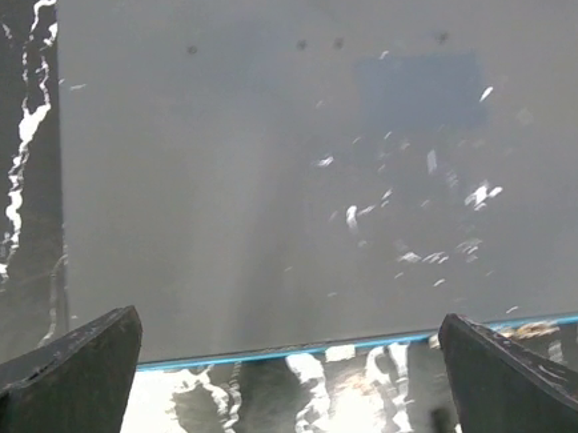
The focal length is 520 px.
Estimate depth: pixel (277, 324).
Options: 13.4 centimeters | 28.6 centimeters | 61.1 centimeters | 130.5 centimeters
28.6 centimeters
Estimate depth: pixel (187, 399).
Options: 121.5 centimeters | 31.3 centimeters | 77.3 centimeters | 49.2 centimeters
31.3 centimeters
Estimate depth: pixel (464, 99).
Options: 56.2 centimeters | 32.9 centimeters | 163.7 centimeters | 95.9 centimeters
32.9 centimeters
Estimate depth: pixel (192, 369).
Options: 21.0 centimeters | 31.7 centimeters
31.7 centimeters
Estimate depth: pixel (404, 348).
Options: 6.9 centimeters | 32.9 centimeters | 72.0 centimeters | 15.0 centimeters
32.9 centimeters
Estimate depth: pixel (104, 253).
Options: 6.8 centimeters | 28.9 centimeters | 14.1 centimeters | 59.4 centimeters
28.9 centimeters
